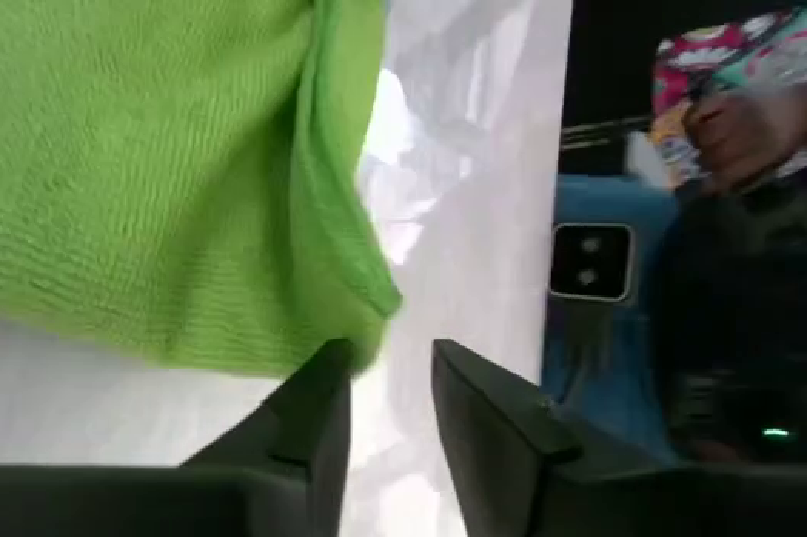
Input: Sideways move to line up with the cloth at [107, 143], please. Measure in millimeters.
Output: left: 57 mm
